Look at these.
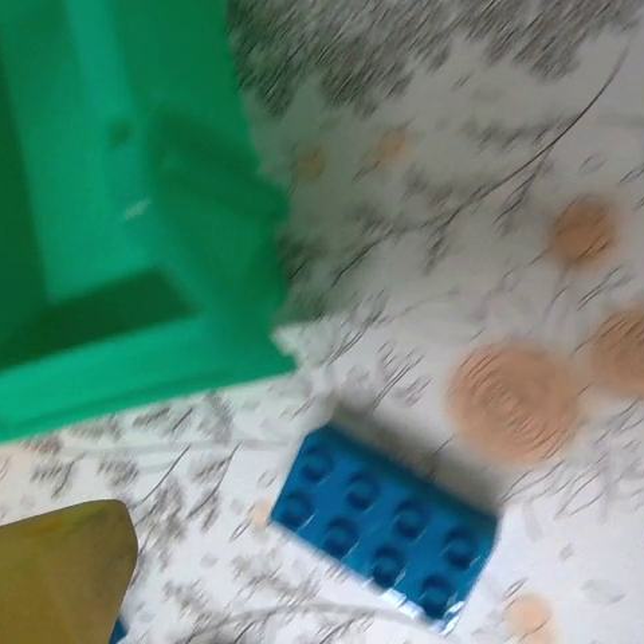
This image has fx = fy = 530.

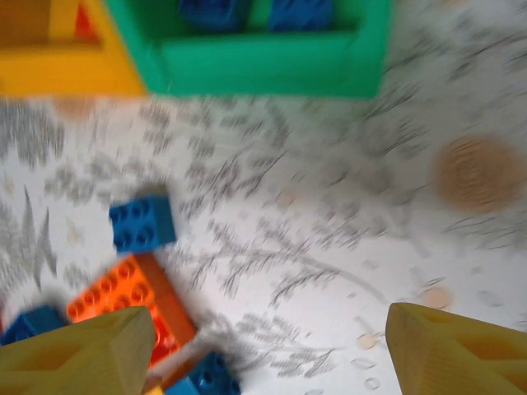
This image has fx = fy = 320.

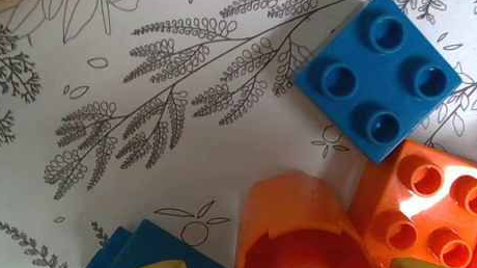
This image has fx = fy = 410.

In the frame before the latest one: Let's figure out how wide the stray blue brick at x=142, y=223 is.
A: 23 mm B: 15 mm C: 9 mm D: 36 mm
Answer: D
